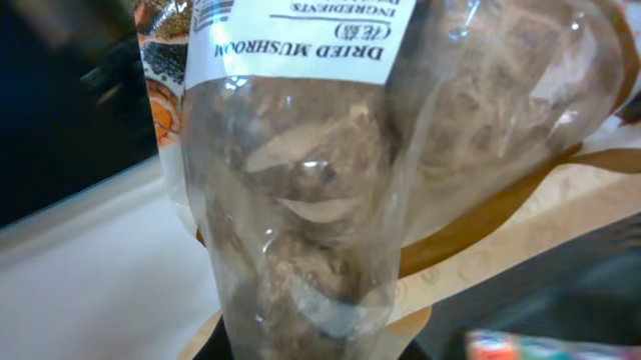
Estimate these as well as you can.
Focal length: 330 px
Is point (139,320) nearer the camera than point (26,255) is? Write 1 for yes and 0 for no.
0
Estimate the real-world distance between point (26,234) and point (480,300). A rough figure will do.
about 61 cm
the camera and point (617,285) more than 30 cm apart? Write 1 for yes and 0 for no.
1
